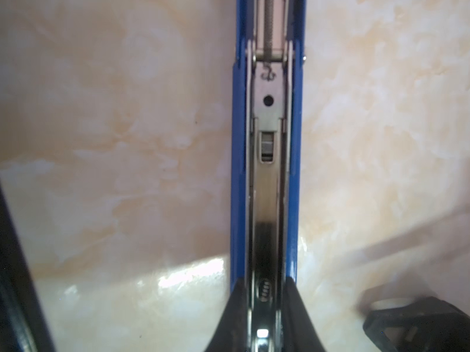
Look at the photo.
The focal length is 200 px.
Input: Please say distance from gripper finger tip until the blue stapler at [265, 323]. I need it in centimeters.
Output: 1.3 centimetres.
